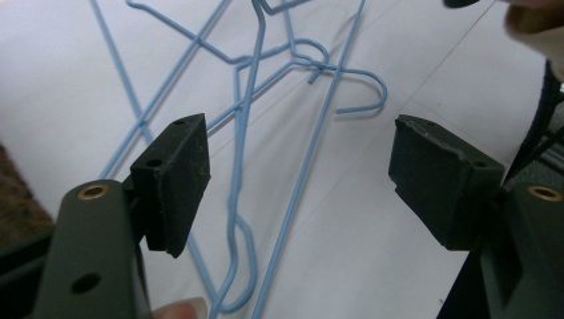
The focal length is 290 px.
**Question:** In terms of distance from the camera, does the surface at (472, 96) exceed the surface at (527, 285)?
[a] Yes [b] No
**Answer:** [a]

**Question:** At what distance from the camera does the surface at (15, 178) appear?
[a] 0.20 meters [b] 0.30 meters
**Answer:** [a]

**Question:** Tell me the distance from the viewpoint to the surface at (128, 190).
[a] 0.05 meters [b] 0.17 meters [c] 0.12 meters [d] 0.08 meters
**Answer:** [d]

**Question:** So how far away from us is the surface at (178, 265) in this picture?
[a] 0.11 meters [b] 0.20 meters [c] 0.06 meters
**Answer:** [b]

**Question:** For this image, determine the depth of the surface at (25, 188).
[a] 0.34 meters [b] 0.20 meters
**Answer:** [b]

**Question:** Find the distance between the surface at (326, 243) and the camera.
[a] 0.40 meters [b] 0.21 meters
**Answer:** [b]

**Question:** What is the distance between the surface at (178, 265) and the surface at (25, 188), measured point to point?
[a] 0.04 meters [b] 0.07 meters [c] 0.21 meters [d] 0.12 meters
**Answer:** [d]

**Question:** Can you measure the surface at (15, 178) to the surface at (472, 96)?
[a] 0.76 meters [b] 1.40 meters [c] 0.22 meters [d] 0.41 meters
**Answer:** [d]

